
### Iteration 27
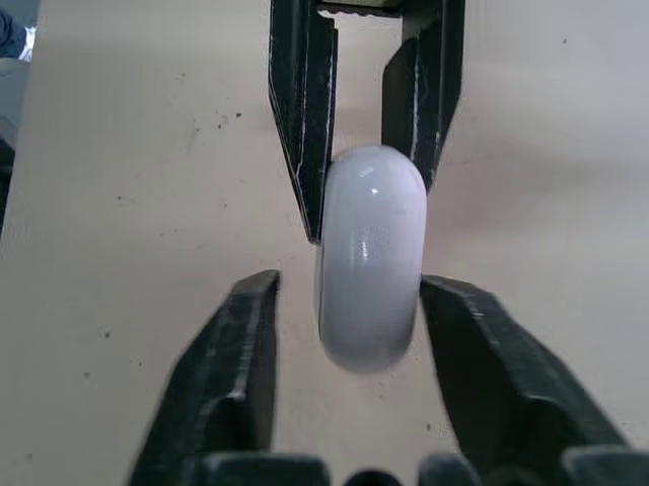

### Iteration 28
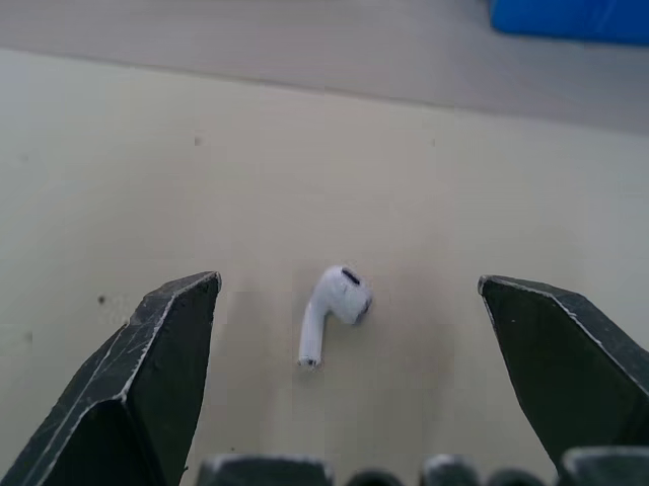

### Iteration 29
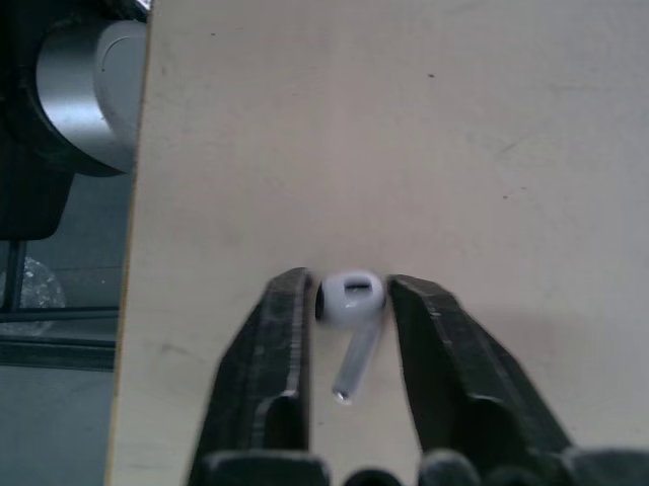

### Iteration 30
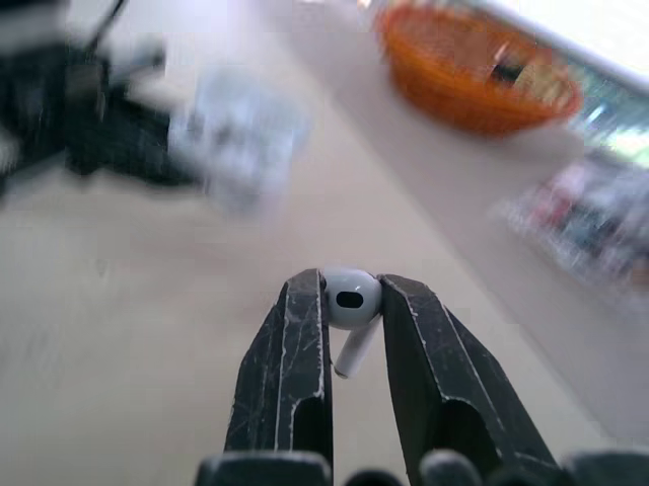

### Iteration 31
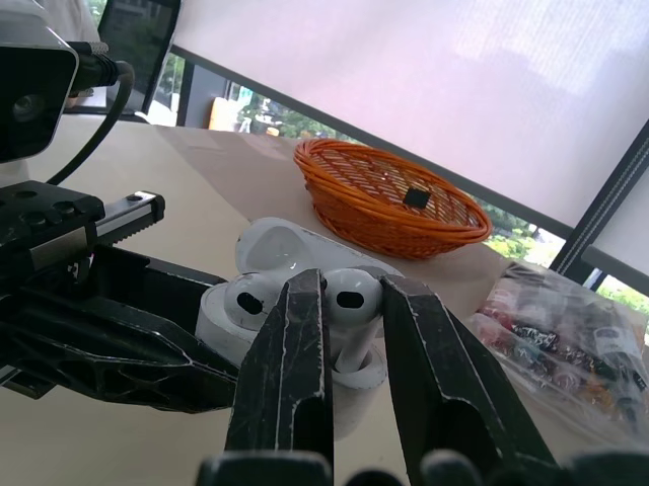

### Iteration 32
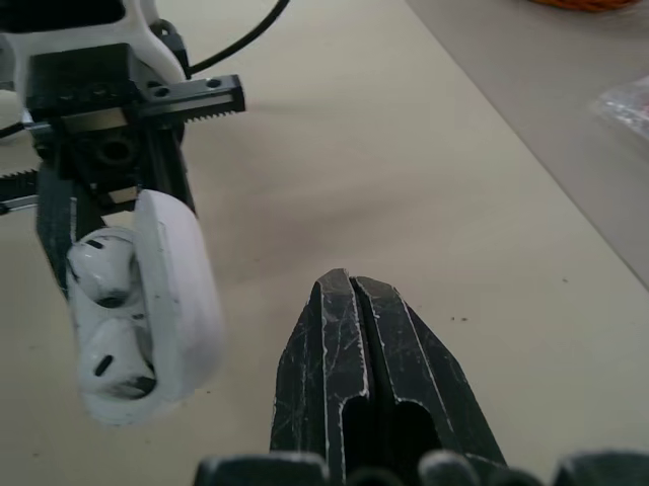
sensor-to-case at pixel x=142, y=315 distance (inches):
3.7
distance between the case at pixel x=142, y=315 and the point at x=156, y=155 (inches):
2.5
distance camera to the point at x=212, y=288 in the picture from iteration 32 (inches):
3.4
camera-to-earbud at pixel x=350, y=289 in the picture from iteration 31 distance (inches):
3.6
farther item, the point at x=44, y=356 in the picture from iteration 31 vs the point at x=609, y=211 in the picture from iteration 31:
point at x=609, y=211 in the picture from iteration 31
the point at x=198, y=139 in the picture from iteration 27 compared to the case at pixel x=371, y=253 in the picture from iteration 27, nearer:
case at pixel x=371, y=253 in the picture from iteration 27
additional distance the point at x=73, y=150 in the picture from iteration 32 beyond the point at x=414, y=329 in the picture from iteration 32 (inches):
2.5
